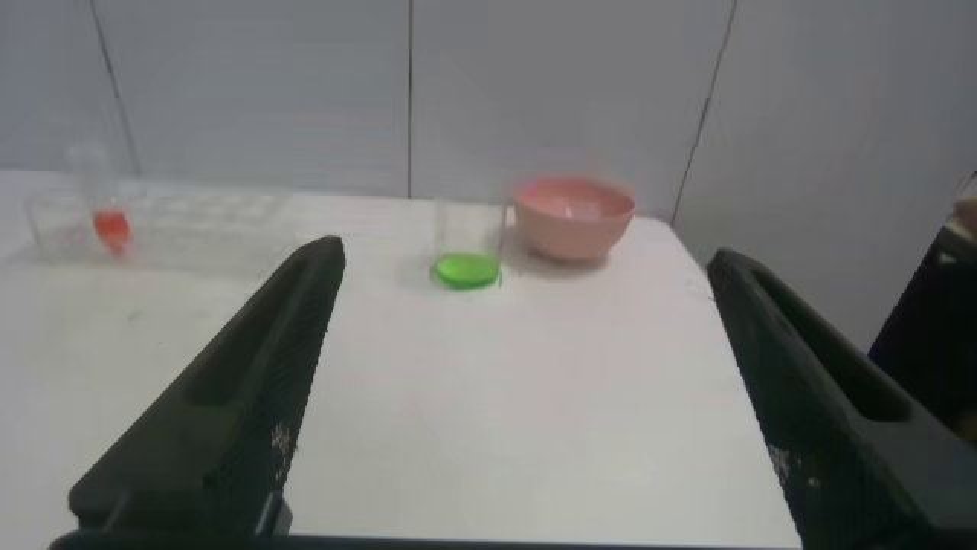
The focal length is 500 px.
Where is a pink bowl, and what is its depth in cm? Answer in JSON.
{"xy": [577, 199], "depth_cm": 66.1}
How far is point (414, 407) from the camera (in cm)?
37.9
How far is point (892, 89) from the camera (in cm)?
65.8
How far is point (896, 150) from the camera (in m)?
0.697
